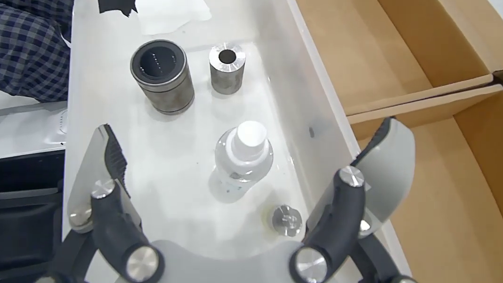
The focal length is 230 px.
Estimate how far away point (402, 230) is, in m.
0.218
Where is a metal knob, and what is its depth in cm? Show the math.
Pixel: (288, 220)
Edges: (281, 234), (291, 207)
Size in the image = sqrt((291 - 281)**2 + (234 - 207)**2) = 29 px
Physical size ~ 2.6 cm
Depth = focal length * physical size / size in the image = 230 * 2.6 / 29 = 20.6 cm
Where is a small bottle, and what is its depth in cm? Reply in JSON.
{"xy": [241, 161], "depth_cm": 12.8}
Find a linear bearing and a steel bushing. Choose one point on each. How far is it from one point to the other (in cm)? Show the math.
Linear bearing: at (162, 78), depth ~ 20.0 cm
Steel bushing: at (227, 69), depth ~ 22.8 cm
Difference in the image plane ~ 5.8 cm
Depth difference = 22.8 - 20.0 = 2.8 cm
Distance = sqrt(difference in the image plane**2 + depth difference**2) = sqrt(5.8**2 + 2.8**2) = 6.4 cm
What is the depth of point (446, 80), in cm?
26.5
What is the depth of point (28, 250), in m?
0.446
